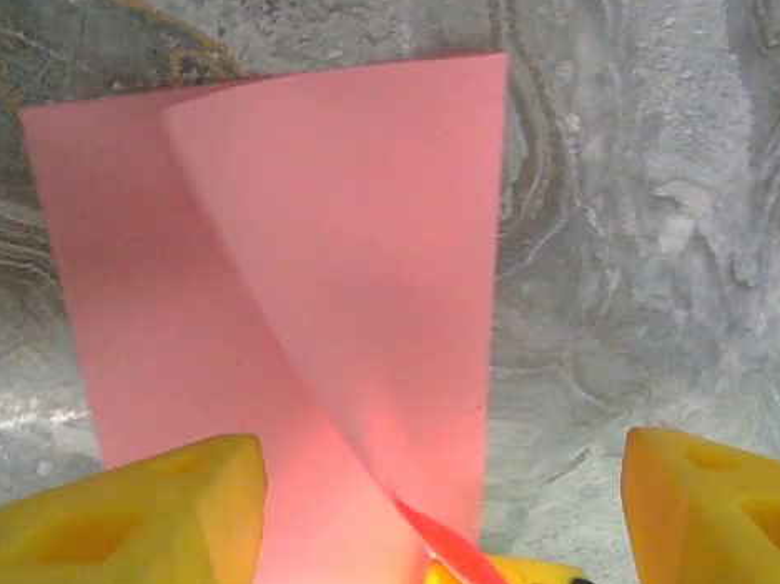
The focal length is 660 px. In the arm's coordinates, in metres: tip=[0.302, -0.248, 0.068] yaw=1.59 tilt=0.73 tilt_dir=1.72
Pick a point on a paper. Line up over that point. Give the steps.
Paper: at (276, 245)
Going straight down, the gripper lands at: (259, 323)
Error right in the picture ≈ 0.005 m
Error up in the picture ≈ 0.015 m
Picture right, in the arm's axes = (cos(yaw), sin(yaw)) = (cos(1.59), sin(1.59)) = (-0.019, 1.000)
Picture up, in the arm's axes = (-sin(yaw), cos(yaw)) = (-1.000, -0.019)
Move = error right × picture right + error up × picture up = 0.005 × (-0.019, 1.000) + 0.015 × (-1.000, -0.019) = (-0.015, 0.005) m
Target = tip + move = (0.302, -0.248) + (-0.015, 0.005) = (0.287, -0.243) m
Length of the move = √((-0.015)² + 0.005²) = 0.016 m
Lined up already (within 0.02 m)? 0.016 < 0.02, so yes
